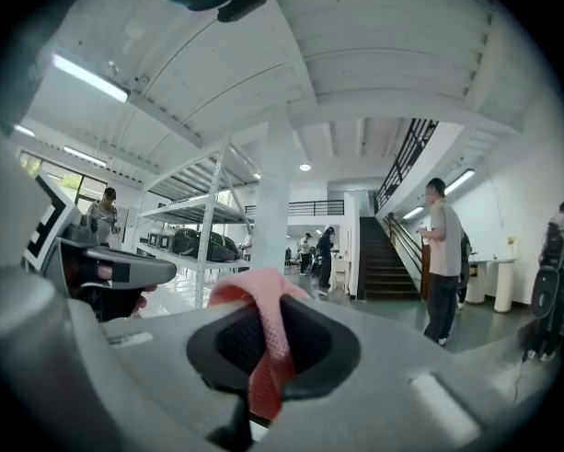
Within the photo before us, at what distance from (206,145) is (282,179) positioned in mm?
1768

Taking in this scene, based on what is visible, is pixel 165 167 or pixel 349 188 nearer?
pixel 165 167

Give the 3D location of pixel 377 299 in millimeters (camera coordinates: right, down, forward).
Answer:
(1902, 1466, 2246)

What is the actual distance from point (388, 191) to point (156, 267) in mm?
5630

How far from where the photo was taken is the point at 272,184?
118.7 centimetres

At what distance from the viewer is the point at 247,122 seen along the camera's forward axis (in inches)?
62.41

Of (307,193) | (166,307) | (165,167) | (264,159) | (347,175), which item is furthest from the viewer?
(307,193)

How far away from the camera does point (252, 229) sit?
120.1cm

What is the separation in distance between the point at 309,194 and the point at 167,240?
6446mm

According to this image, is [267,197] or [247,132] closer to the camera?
[267,197]

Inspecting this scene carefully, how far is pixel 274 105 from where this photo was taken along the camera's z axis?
4.731 feet

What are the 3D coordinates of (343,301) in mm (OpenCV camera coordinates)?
(1197, 1465, 2367)

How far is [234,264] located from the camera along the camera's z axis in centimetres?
103.5

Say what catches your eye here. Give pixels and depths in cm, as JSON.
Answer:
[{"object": "pink cloth", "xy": [275, 334], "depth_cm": 8.6}]

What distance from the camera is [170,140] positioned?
191.7 centimetres

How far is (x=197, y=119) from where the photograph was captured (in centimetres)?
158.2

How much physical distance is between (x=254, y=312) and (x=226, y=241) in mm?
1112

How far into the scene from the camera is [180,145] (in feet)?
6.859
